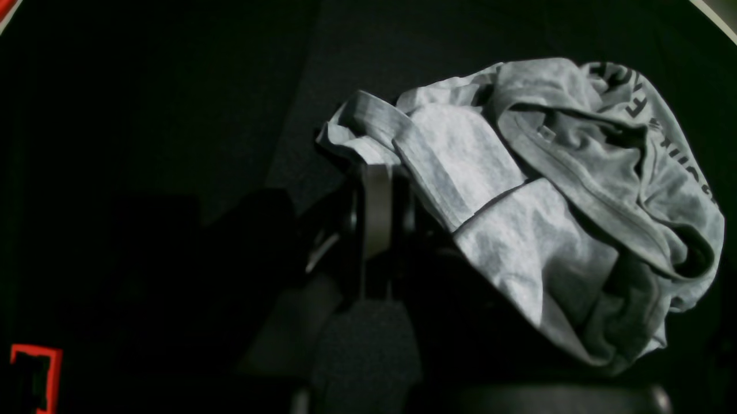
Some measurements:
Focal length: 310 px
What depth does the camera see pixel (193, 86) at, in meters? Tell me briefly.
The depth of pixel (193, 86) is 0.220 meters.
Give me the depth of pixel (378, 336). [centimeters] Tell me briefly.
The distance between the lens and pixel (378, 336) is 21.0 centimeters.
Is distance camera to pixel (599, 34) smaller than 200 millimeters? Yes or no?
no
